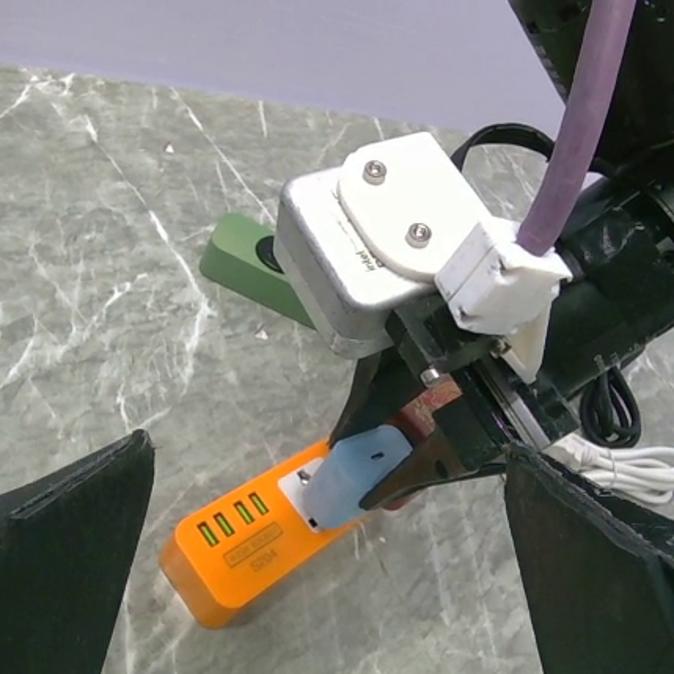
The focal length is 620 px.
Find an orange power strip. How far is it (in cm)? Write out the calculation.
Location: (233, 549)
Edge pixels: (234, 491), (289, 571)
Span in pixels = √((289 - 234)² + (571 - 491)²) = 97 px
True span ≈ 4.7 cm
Depth = focal length · true span / span in pixels = 620 · 4.7 / 97 = 30.0 cm
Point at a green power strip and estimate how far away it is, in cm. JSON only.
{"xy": [239, 263], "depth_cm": 41.8}
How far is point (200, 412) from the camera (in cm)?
36.3
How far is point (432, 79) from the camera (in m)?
0.702
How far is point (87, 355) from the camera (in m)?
0.352
